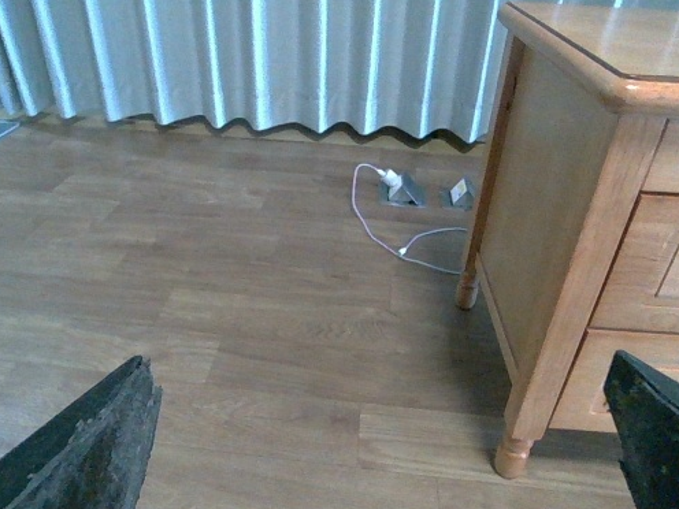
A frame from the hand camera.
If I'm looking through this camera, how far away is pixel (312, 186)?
Estimated at 147.1 centimeters.
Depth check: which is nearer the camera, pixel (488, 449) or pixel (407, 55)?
Pixel (488, 449), it seems.
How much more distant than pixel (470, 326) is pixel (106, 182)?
About 44.2 centimeters further away.
